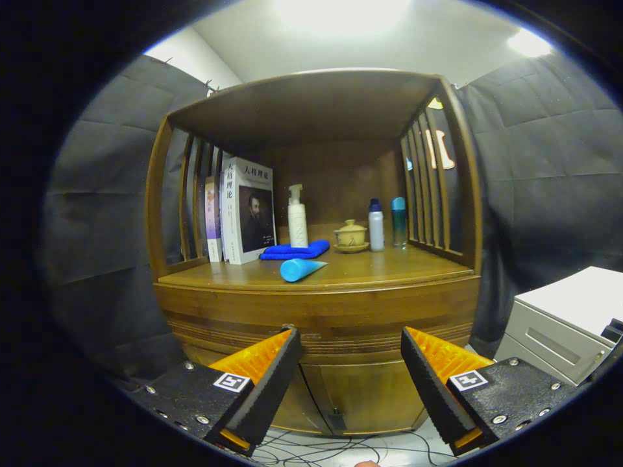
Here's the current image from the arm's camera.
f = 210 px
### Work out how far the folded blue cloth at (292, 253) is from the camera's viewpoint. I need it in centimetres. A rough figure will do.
That's 49 cm.

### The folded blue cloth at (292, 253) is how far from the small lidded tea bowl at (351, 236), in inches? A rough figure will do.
Somewhere around 6 in.

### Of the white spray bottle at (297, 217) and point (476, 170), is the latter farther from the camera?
No.

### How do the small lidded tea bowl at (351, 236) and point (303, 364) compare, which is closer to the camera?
It looks like point (303, 364) is nearer.

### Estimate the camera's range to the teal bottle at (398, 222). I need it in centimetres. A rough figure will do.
I'd estimate 50 cm.

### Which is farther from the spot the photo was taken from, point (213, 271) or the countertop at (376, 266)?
My answer is point (213, 271).

